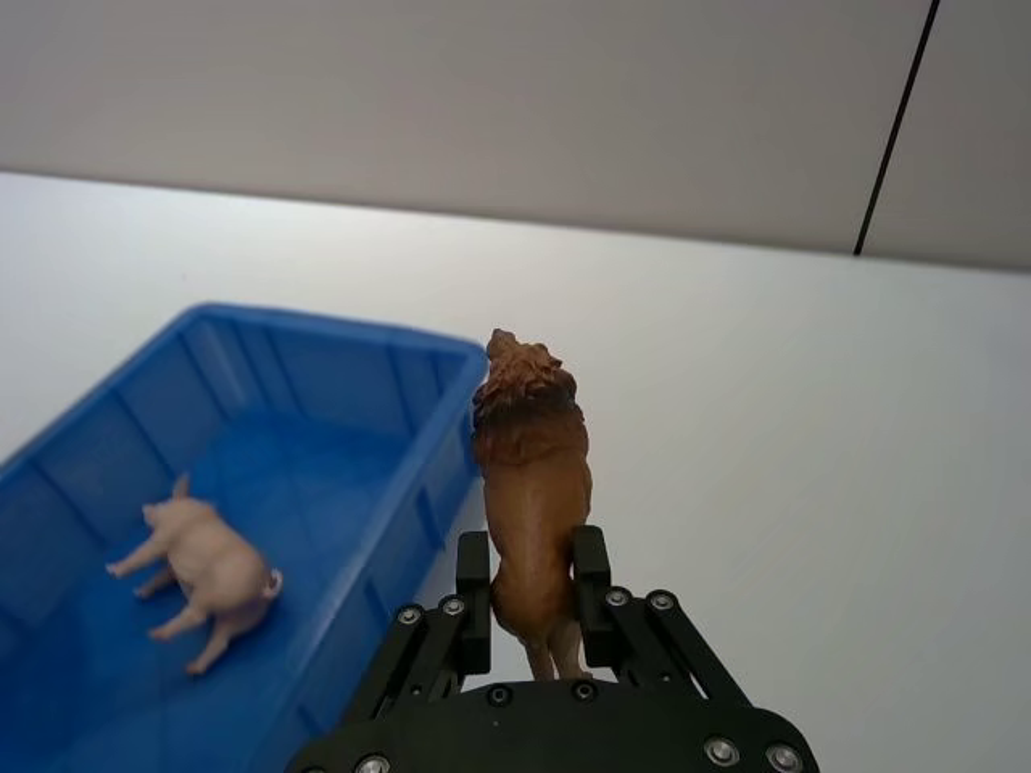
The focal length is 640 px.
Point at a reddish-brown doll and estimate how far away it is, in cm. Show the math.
Position in the image: (529, 467)
Endpoints: (485, 507), (590, 499)
Span in the image = √((590 - 485)² + (507 - 499)²) = 105 px
Physical span ≈ 2.9 cm
Distance from the camera = focal length × physical span / span in the image = 640 × 2.9 / 105 = 17.7 cm
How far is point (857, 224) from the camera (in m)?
0.44
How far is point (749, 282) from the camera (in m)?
0.44
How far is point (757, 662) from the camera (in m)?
0.25
